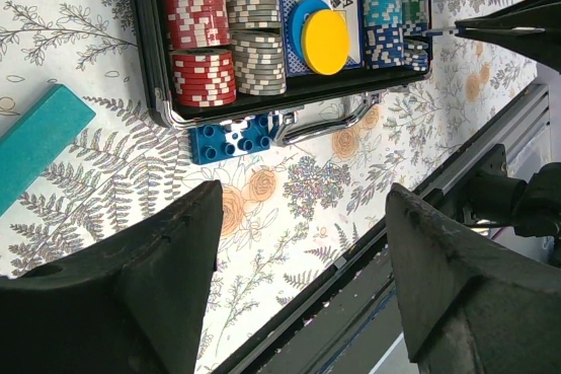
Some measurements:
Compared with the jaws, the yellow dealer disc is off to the right.
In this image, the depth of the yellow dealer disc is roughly 336 mm.
